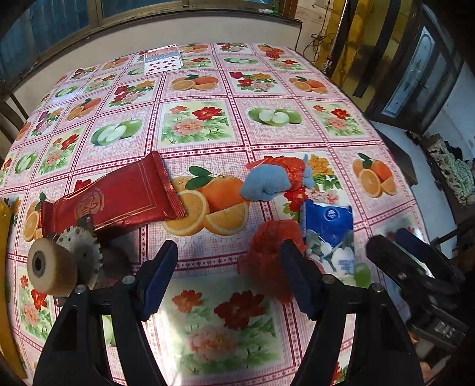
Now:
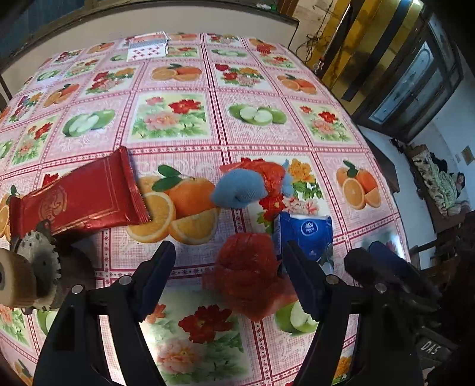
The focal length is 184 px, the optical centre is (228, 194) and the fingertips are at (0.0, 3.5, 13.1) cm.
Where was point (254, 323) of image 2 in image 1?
[285, 307]
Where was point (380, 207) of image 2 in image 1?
[396, 194]
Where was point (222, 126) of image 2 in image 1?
[244, 129]
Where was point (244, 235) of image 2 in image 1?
[272, 225]
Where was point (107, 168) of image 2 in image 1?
[143, 170]
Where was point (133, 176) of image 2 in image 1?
[167, 176]
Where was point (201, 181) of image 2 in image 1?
[230, 178]
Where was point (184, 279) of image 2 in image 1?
[220, 267]
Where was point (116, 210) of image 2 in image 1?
[154, 207]
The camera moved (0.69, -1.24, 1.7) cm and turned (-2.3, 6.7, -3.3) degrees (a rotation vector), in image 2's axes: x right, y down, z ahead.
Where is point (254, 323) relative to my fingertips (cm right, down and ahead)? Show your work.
Same point in image 1: (285, 307)
Lens distortion: too large to triangulate
Depth by eye ≈ 12.8 cm
Right of the camera ≈ 2.2 cm
Down from the camera ≈ 11.1 cm
From the fingertips = (right, down, depth) − fingertips = (2.2, 11.1, 12.8) − (0.0, 3.5, 13.1) = (2.2, 7.6, -0.3) cm
Between the fingers? no
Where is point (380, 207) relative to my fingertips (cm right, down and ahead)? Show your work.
Same point in image 1: (396, 194)
Lens distortion: too large to triangulate
Depth by eye ≈ 20.0 cm
Right of the camera ≈ 22.4 cm
Down from the camera ≈ 1.8 cm
From the fingertips = (right, down, depth) − fingertips = (22.4, 1.8, 20.0) − (0.0, 3.5, 13.1) = (22.4, -1.7, 6.9) cm
Between the fingers? no
